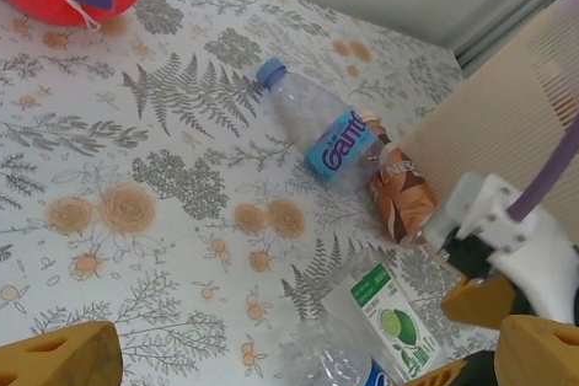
Question: Which side edge, right or left, would the brown bottle at (406, 202) leave the frame through if it took the longest horizontal path out?
Answer: left

Question: The brown bottle at (406, 202) should sit in the middle of the final image. Adding canvas is not allowed, only trimming: which side, left or right?
Answer: left

